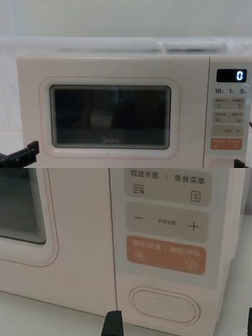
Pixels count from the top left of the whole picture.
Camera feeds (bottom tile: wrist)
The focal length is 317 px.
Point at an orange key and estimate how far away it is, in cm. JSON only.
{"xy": [167, 254], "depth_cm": 22.5}
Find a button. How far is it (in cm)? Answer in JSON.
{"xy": [164, 305], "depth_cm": 24.6}
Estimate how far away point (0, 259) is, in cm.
28.3
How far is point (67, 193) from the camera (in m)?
0.230
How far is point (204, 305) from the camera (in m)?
0.235
